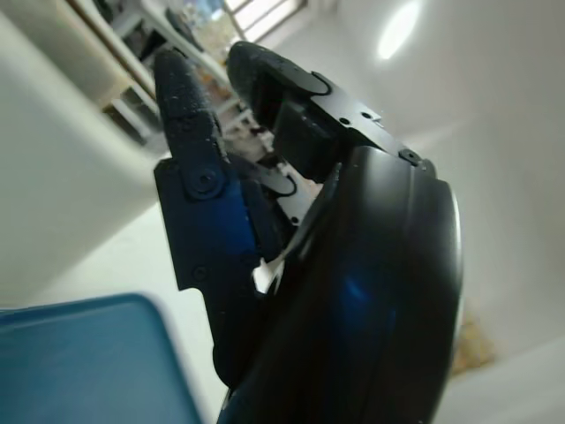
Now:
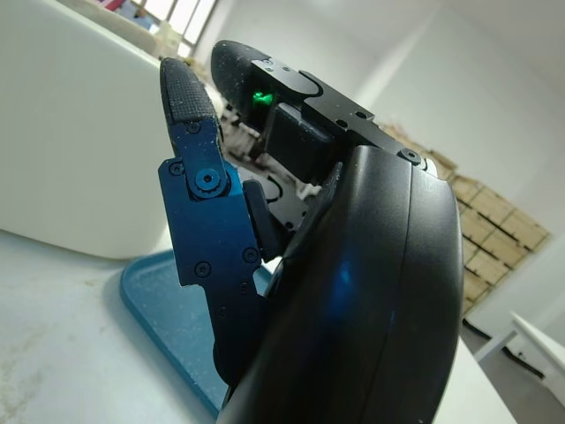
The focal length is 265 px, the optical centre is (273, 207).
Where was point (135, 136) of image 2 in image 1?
[52, 178]
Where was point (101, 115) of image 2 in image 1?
[13, 140]
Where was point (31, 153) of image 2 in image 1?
out of view
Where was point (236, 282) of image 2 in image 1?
on the gripper
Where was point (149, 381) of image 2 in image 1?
out of view
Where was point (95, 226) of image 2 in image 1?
out of view
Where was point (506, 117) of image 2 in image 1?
[492, 238]
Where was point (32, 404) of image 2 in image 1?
out of view
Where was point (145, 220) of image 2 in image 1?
[37, 264]
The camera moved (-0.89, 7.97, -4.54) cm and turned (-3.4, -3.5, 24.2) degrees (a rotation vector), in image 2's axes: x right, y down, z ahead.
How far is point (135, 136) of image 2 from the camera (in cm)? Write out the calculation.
Same point in image 1: (52, 178)
Lens distortion: small
With the camera's turn undone = (52, 178) rotated by (3.4, 3.5, -24.2) degrees = (82, 250)
Disparity in y = 250 - 136 = 114 px
Pixels from centre = 250 - 207 = 43 px
Depth = (focal length · move down - pixels from centre · move ahead) / disparity = (265 · 7.97 - 43 · (-4.54)) / 114 = (2112.05 - (-195.22)) / 114 = 2307.27 / 114 = 20.2 cm
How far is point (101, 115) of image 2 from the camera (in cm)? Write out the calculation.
Same point in image 1: (13, 140)
Lens distortion: small
With the camera's turn undone = (13, 140) rotated by (3.4, 3.5, -24.2) degrees = (34, 232)
Disparity in y = 232 - 115 = 117 px
Pixels from centre = 232 - 207 = 25 px
Depth = (focal length · move down - pixels from centre · move ahead) / disparity = (265 · 7.97 - 25 · (-4.54)) / 117 = (2112.05 - (-113.5)) / 117 = 2225.55 / 117 = 19.0 cm
